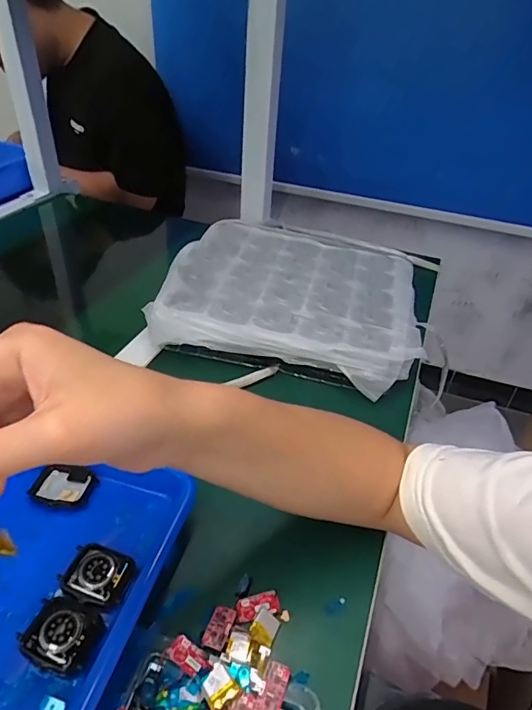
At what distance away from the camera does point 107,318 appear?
0.993 meters

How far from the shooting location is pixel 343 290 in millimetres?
570

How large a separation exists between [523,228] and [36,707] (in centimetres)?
97.3

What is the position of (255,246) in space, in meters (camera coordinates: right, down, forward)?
(-0.014, -0.146, 0.638)

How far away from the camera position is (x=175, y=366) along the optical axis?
54.7 cm

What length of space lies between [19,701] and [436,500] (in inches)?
10.83

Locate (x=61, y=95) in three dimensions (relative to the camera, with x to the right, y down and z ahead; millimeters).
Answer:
(-448, -570, 1036)

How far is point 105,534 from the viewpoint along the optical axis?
13.81 inches

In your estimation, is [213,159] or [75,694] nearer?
[75,694]

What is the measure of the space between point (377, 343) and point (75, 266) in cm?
70.3

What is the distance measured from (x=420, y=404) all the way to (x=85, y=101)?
38.43 inches

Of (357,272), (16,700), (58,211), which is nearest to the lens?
(16,700)

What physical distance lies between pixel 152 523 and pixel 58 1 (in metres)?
1.015

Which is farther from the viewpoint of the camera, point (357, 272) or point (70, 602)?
point (357, 272)

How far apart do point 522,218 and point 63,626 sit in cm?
90.7

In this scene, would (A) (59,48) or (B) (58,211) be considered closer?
(B) (58,211)

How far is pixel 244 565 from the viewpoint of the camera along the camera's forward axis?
357 millimetres

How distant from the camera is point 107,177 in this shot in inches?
37.86

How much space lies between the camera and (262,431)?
0.271m

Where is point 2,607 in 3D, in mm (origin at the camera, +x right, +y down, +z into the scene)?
(-170, 163, 304)

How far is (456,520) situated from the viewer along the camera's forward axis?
29.0 centimetres

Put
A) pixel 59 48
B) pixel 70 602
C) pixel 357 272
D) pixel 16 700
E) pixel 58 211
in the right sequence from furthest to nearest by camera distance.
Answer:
pixel 59 48
pixel 58 211
pixel 357 272
pixel 70 602
pixel 16 700

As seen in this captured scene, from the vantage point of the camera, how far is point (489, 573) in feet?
0.944
